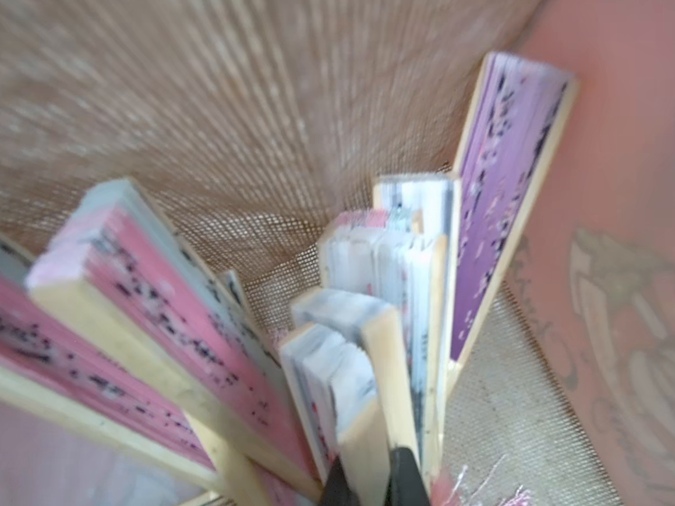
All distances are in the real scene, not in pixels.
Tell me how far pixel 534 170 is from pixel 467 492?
0.169m

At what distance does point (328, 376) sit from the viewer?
8.5 centimetres

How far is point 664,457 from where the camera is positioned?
0.143 meters

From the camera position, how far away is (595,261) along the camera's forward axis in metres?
0.128

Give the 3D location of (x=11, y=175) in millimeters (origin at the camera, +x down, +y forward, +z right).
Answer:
(-13, 76, -60)

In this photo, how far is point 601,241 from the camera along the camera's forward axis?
0.122m

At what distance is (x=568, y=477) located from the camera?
20.0 centimetres

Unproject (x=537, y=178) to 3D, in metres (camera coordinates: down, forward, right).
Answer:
(-0.021, 0.114, 0.060)

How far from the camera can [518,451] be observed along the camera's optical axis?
0.206 meters

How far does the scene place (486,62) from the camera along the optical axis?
0.101 m

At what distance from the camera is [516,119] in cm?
10.7

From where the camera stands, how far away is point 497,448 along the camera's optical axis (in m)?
0.207

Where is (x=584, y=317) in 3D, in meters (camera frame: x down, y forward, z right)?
(0.024, 0.149, 0.098)

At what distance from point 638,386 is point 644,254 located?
5.9 centimetres
